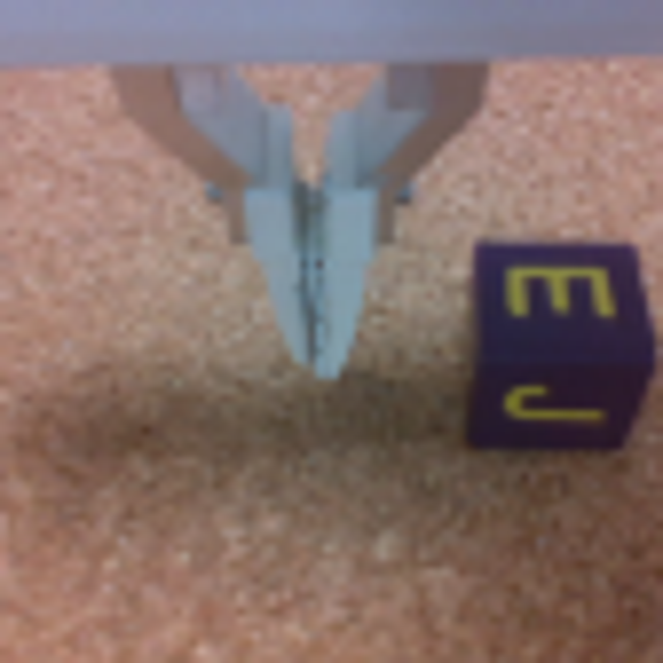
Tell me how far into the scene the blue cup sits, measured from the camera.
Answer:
I can't answer that: there isn't a blue cup in the photo.
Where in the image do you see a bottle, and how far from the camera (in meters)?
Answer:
I can't find the bottle in this picture.
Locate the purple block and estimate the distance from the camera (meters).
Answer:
548,351, 0.168 meters
